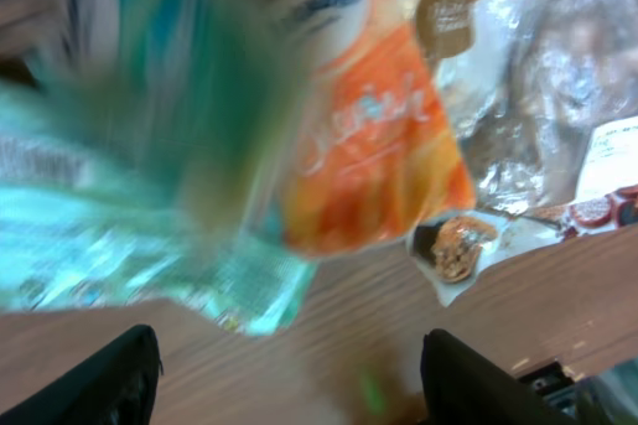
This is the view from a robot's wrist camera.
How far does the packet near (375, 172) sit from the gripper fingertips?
50 mm
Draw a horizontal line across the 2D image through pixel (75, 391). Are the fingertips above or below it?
above
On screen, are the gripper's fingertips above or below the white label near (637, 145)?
below
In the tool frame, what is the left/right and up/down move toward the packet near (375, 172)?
22 mm to the right and 32 mm up
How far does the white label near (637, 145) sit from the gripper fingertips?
163 mm
